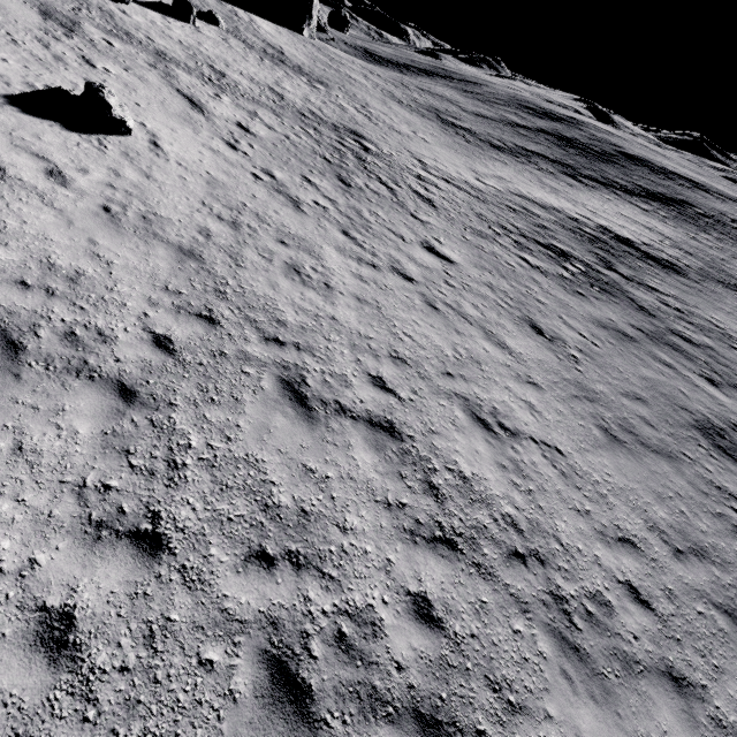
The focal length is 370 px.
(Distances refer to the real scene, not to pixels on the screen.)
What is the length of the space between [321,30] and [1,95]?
9584 centimetres

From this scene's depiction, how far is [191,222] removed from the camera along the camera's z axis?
362 inches

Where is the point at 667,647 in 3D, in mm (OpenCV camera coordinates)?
(4802, 4488, 5922)

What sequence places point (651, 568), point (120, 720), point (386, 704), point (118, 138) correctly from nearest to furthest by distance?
1. point (120, 720)
2. point (386, 704)
3. point (651, 568)
4. point (118, 138)

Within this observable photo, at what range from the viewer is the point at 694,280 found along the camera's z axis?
22.8 metres

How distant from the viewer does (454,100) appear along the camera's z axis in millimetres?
50406

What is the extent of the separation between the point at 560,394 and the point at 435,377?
3997mm

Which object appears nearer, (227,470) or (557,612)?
(227,470)

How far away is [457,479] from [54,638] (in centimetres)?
571

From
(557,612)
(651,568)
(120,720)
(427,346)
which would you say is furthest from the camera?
(427,346)

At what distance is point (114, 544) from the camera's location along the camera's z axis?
166 inches

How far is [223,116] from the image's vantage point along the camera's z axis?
51.0ft

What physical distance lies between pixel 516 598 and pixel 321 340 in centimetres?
582

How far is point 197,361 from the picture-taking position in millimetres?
6391

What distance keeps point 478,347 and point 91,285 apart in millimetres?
8905

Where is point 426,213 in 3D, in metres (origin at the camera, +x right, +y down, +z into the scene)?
(2.68, -7.13, 16.97)

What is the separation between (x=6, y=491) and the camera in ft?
13.6

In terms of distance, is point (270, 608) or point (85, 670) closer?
point (85, 670)

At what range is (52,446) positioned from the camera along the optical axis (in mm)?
4625

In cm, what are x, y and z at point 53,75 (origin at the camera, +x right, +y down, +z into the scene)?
(-976, -908, 1142)

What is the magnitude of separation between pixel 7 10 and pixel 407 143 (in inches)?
829

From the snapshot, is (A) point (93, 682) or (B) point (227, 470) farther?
(B) point (227, 470)

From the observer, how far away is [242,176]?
12234 millimetres
